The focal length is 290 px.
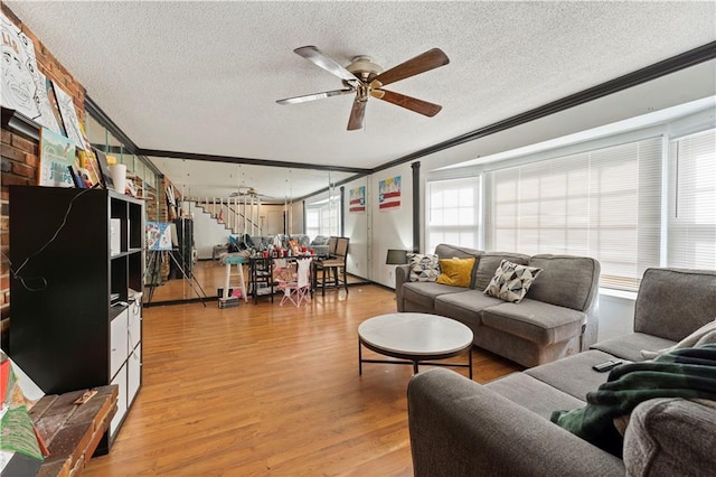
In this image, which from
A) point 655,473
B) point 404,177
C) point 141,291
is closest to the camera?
point 655,473

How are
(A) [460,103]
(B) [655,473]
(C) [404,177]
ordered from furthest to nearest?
(C) [404,177], (A) [460,103], (B) [655,473]

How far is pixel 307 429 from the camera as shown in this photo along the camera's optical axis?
1806 millimetres

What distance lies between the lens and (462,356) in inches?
112

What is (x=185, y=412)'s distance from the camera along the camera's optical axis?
1.97 meters

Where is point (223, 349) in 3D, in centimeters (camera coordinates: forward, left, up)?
(296, 136, -112)

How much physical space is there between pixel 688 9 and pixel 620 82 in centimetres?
83

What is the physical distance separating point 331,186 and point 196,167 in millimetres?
2581

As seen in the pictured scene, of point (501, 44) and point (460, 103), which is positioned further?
point (460, 103)

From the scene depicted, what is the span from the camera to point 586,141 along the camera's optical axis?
3.02 m

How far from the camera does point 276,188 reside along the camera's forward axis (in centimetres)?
617

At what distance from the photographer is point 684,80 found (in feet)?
7.09

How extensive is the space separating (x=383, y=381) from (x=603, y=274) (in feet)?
8.06

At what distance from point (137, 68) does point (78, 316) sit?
1.84 m

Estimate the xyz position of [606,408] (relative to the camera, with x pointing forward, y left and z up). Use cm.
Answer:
(72, -61, -42)

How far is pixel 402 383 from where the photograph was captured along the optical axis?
92.7 inches

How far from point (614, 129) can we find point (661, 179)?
585 millimetres

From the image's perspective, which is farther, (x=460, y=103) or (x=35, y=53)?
(x=460, y=103)

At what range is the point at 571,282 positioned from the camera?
2645mm

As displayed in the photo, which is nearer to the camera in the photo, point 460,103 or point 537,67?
point 537,67

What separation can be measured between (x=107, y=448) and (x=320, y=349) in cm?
168

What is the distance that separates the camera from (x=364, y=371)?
2549 mm

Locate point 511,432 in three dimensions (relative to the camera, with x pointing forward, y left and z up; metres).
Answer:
(0.78, -0.41, -0.52)
